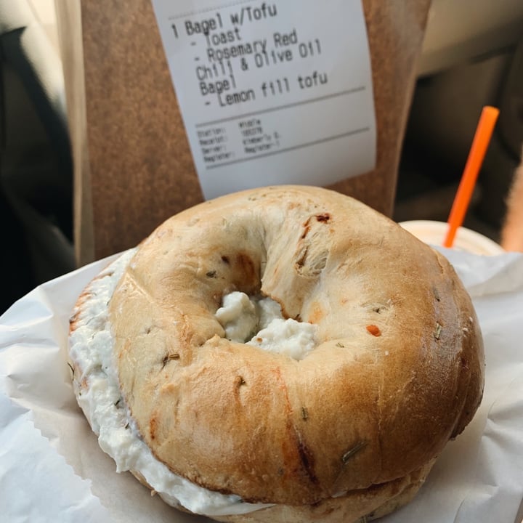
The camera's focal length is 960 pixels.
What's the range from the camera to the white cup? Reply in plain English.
Estimated at 0.579 m.
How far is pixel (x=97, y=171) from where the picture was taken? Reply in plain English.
About 0.521 m from the camera.
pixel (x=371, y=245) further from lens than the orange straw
nope
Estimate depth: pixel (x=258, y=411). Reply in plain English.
Depth: 0.381 m.
